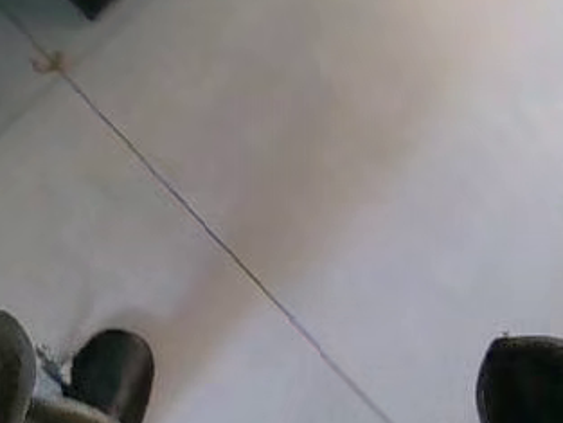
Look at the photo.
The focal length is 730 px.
Q: What's the camera's distance to point 562,31 in millimeters? Leave out the unit.
A: 648
Q: What's the camera's distance to point 387,254 in millimeters? Leave out the unit.
A: 608
Q: What's the camera's distance to point 6,351 in millimeters? Leave out the unit.
A: 92
Q: What's the camera's distance to point 204,170 in millimeters? Leave out the unit.
A: 592
Q: What's the camera's distance to point 290,182 in millimeters? Leave out the unit.
A: 601
Q: What's the camera's distance to point 232,22 in millimeters? Leave out the unit.
A: 605
